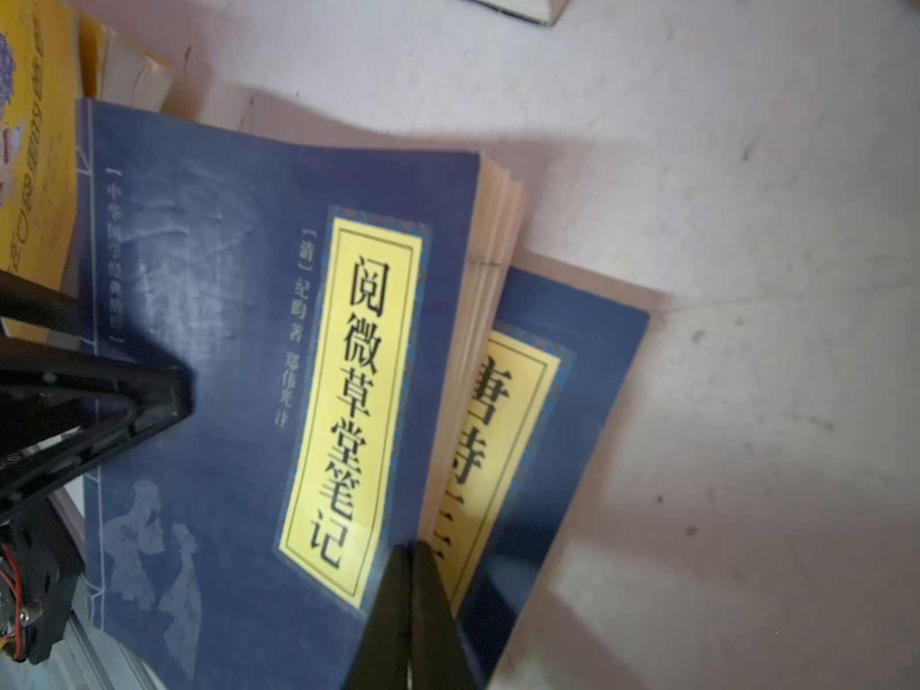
Input: Turn the picture a full 360 degrees. Is the yellow book at 8,168 now to the right or left of the yellow label at 338,497?
Output: left
Input: Would the yellow label at 338,497 have to move leftward in the image to sit directly above or below the yellow book at 8,168?
Output: yes
Input: Sorting objects by depth in ascending order, with depth measured from the camera, which comes first, the yellow book at 8,168 or the yellow label at 338,497?
Output: the yellow label
